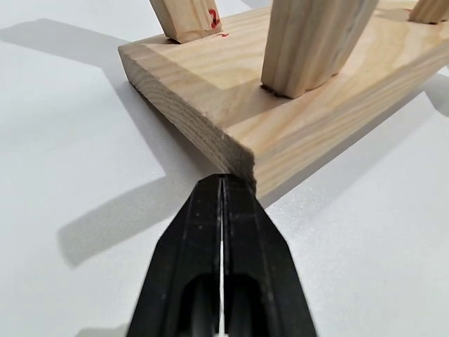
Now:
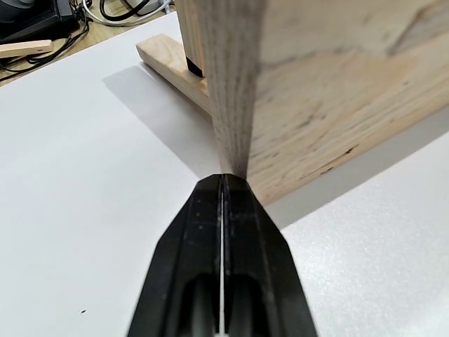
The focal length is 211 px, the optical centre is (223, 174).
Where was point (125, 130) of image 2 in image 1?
out of view
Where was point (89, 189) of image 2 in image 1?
out of view
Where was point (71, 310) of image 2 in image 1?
out of view
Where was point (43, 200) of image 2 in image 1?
out of view
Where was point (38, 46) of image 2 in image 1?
out of view
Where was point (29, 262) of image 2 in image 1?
out of view
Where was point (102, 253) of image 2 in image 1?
out of view
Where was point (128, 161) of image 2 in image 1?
out of view
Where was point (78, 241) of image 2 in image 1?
out of view
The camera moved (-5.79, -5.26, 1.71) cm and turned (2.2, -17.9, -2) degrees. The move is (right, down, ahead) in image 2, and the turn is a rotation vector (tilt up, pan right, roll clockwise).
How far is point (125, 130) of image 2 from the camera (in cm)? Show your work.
In image 1: out of view, so can't triangulate
Depth ≈ 20.1 cm
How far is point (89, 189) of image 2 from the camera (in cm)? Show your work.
In image 1: out of view, so can't triangulate
Depth ≈ 17.0 cm
